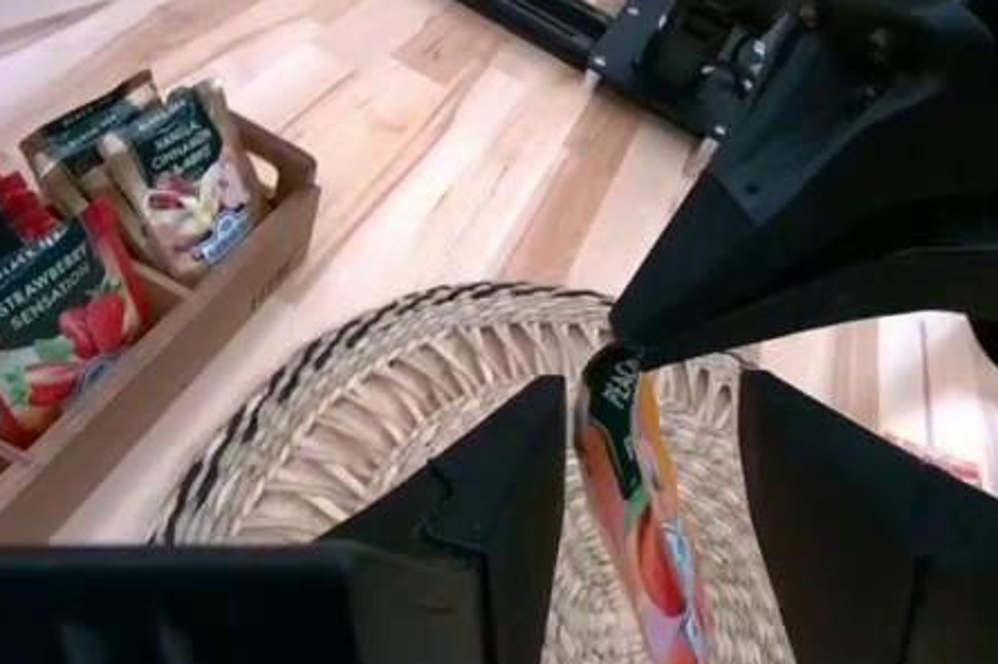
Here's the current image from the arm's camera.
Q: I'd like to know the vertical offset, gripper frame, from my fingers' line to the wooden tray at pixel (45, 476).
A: down 7.8cm
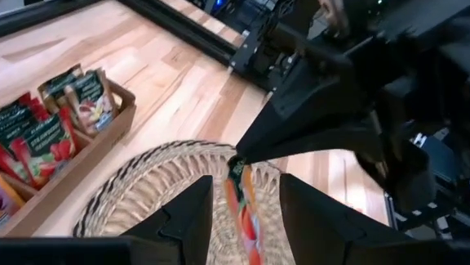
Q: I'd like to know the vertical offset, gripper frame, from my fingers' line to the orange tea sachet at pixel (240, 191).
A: down 2.1cm
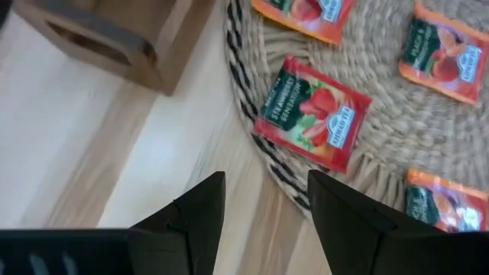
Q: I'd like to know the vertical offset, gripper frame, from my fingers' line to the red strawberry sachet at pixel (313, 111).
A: up 1.3cm
